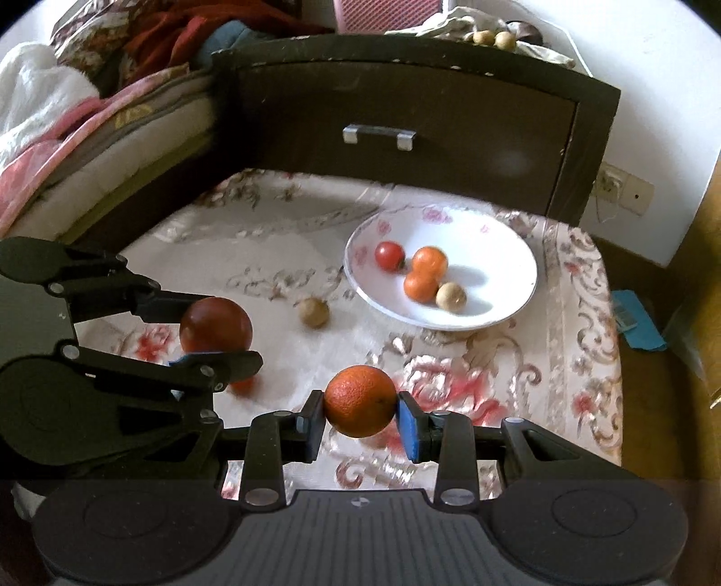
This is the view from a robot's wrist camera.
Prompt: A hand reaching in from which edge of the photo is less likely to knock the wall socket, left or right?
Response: Left

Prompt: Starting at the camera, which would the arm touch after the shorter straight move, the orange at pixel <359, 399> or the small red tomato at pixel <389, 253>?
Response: The orange

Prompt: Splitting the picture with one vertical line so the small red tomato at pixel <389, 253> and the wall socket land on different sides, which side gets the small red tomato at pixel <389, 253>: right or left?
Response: Left

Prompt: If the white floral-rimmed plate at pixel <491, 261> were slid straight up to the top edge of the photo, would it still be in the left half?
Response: No

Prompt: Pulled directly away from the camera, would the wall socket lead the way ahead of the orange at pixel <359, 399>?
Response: Yes

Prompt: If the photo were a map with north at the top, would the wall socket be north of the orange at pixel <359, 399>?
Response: Yes

